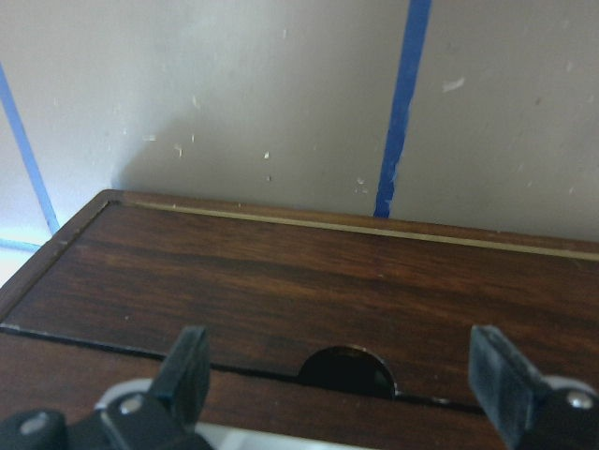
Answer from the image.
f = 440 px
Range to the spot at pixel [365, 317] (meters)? 0.205 m.
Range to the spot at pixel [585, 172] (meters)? 0.224 m.
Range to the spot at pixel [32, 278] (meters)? 0.222 m.
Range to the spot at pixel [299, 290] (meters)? 0.218 m.
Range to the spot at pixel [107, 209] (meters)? 0.273 m.
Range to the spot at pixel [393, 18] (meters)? 0.199 m.
